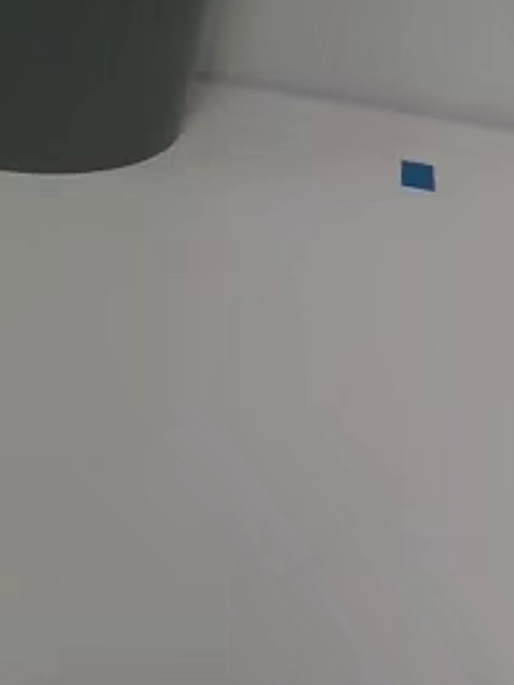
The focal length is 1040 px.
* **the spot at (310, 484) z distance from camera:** 0.338 metres.
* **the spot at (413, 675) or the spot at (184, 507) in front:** The spot at (413, 675).
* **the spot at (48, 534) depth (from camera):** 0.306 metres.
